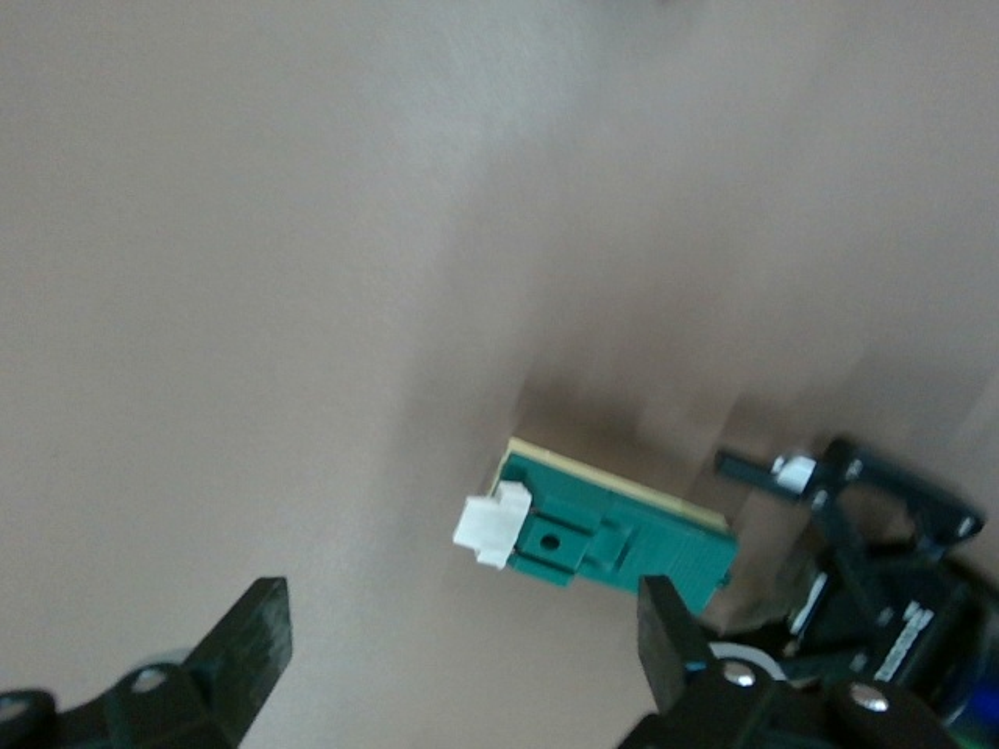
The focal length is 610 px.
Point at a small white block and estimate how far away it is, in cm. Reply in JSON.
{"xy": [490, 523], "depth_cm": 26.0}
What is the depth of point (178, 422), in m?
0.312
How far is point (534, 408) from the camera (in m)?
0.298
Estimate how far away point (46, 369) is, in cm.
30.7
